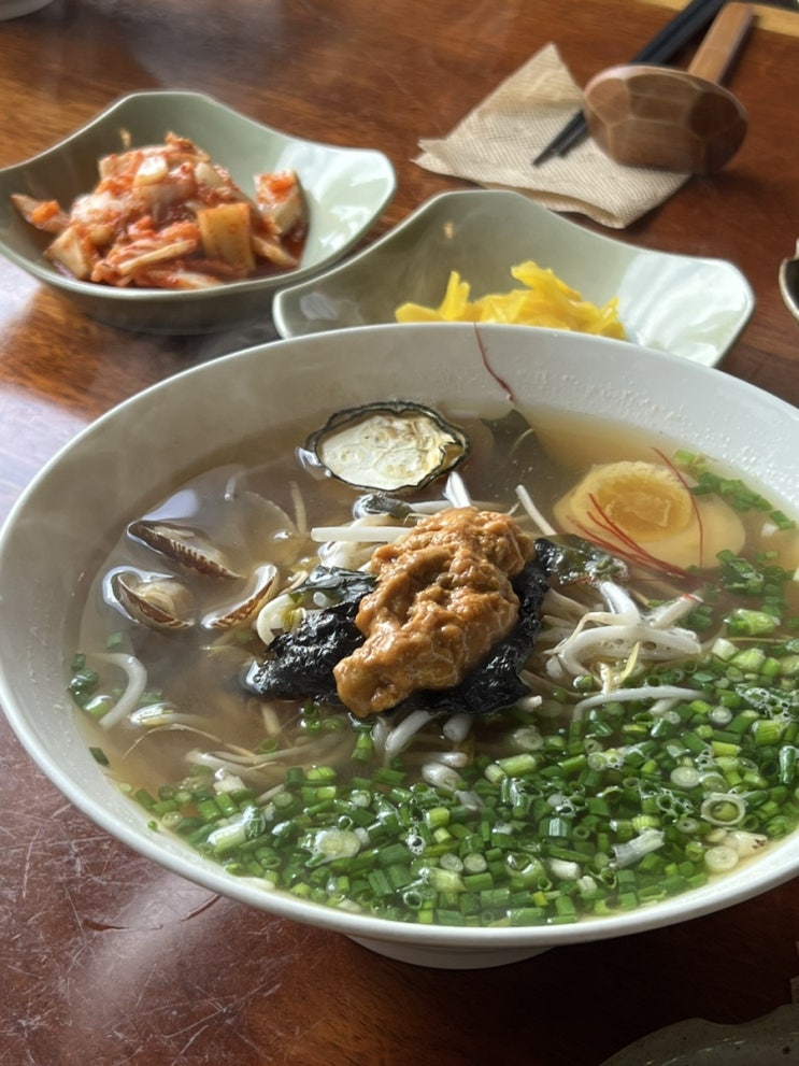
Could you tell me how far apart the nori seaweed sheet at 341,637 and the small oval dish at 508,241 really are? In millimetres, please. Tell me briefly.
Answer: 200 millimeters
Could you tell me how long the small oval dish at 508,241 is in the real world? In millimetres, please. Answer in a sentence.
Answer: It's about 148 millimeters long.
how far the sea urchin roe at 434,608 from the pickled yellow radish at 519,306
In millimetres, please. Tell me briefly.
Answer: Estimated: 139 millimeters.
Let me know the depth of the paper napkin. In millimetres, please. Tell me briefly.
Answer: 623 millimeters or so.
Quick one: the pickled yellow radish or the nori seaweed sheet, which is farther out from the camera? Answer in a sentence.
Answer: My answer is the pickled yellow radish.
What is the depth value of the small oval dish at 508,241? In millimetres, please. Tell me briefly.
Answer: 552 millimeters from the camera.
